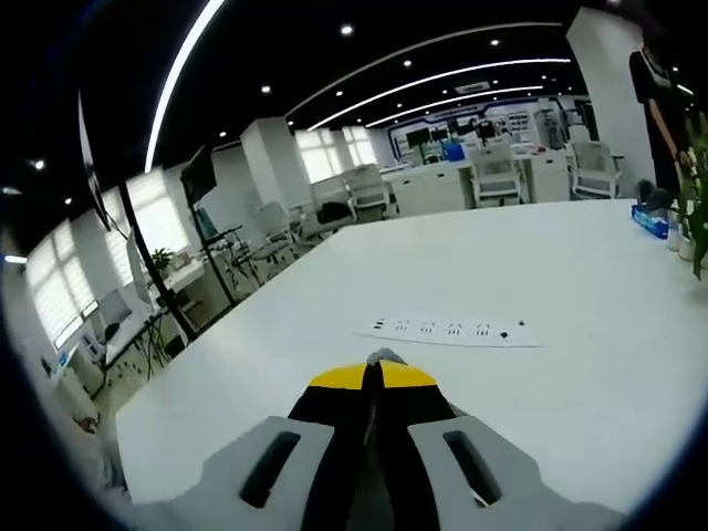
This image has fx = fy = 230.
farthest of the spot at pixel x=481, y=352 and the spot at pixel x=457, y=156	The spot at pixel x=457, y=156
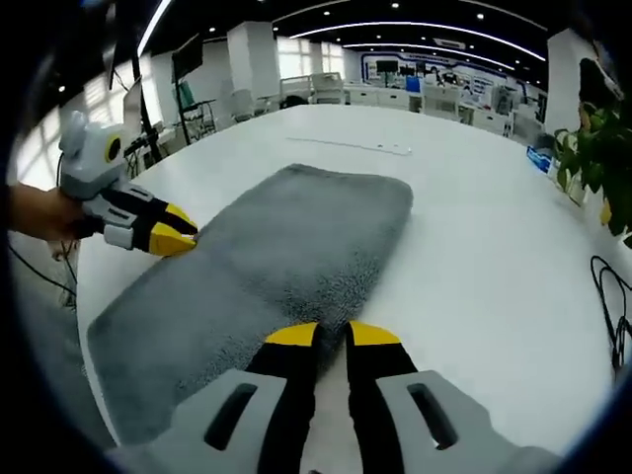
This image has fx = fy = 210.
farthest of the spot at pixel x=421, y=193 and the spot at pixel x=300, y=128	The spot at pixel x=300, y=128
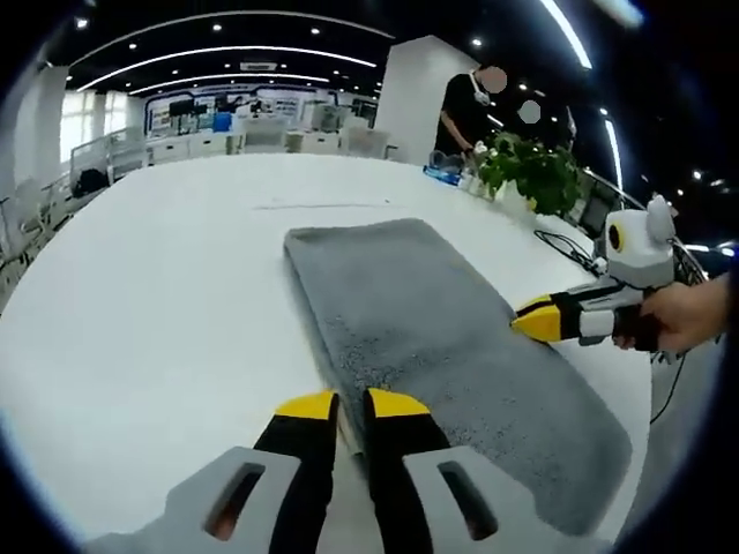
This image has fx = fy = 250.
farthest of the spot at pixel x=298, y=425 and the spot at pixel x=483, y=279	The spot at pixel x=483, y=279
